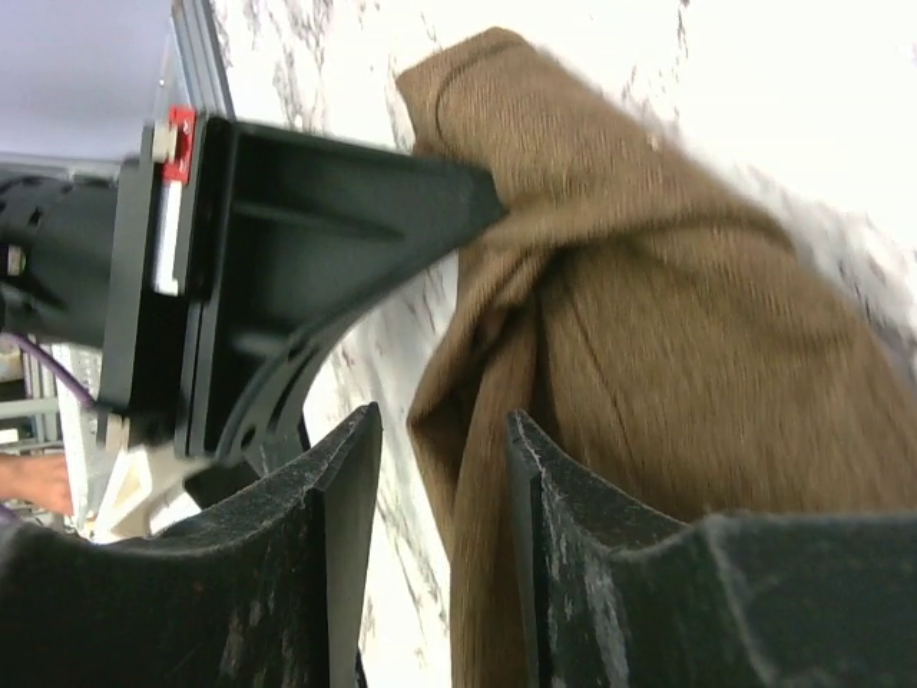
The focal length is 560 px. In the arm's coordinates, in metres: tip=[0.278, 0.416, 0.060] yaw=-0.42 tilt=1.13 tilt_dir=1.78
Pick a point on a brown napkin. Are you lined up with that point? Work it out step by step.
Brown napkin: pixel (638, 308)
Where the gripper would land, going straight down: (501, 412)
Error right in the picture: about 0.035 m
Error up in the picture: about 0.029 m
Picture right, in the arm's axes = (cos(yaw), sin(yaw)) = (cos(-0.42), sin(-0.42)) = (0.913, -0.408)
Picture up, in the arm's axes = (-sin(yaw), cos(yaw)) = (0.408, 0.913)
Move = error right * picture right + error up * picture up = 0.035 * (0.913, -0.408) + 0.029 * (0.408, 0.913) = (0.044, 0.012) m
Target = tip + move = (0.278, 0.416) + (0.044, 0.012) = (0.322, 0.428) m
Length of the move = sqrt(0.044^2 + 0.012^2) = 0.046 m
Lined up (within 0.02 m)? 0.046 >= 0.02, so no
